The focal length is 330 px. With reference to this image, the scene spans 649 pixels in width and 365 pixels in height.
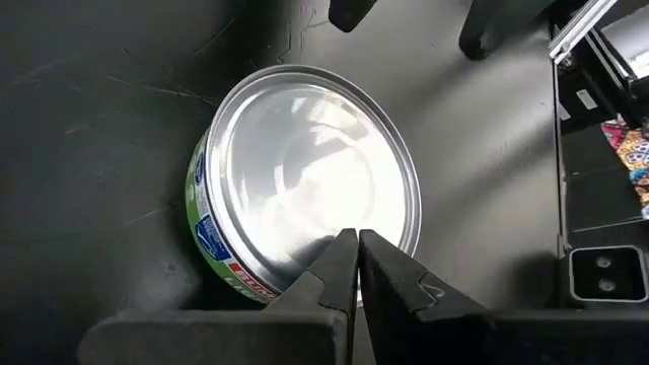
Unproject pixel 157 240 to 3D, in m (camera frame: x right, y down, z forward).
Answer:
(-0.051, 0.017, 0.099)

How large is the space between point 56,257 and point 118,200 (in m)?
0.020

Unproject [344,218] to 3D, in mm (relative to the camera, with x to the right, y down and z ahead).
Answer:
(6, 11, 111)

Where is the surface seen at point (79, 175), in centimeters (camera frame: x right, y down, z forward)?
(-6.9, -0.3, 9.0)

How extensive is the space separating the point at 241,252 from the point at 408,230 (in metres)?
0.060

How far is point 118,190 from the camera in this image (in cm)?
9.5

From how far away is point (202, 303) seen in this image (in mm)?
103

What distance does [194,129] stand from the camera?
0.376 ft

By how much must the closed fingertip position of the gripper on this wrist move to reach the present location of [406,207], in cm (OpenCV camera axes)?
(1.9, -1.1, 1.3)

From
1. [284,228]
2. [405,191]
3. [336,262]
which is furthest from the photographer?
[405,191]

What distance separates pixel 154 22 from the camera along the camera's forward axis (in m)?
0.117

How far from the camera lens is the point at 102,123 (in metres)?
0.097

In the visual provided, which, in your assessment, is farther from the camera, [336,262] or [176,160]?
[176,160]

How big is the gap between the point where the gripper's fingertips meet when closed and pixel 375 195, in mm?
19

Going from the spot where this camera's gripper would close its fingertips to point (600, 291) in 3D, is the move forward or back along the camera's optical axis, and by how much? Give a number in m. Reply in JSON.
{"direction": "forward", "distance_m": 0.128}

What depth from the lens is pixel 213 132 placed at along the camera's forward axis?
0.096 metres

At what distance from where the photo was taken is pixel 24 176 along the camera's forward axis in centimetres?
8.4

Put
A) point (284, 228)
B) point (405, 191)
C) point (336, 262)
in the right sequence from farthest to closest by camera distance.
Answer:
point (405, 191)
point (284, 228)
point (336, 262)

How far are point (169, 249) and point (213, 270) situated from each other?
0.015m

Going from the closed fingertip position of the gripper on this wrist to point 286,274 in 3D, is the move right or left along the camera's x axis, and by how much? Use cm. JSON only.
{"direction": "left", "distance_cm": 2.2}

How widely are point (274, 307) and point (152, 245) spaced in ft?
0.192

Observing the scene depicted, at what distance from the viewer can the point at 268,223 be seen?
3.85 inches

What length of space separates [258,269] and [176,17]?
9.9cm

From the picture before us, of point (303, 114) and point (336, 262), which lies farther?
point (303, 114)

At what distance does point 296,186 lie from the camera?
0.347 ft

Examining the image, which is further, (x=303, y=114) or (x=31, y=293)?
(x=303, y=114)

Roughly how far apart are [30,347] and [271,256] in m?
0.061
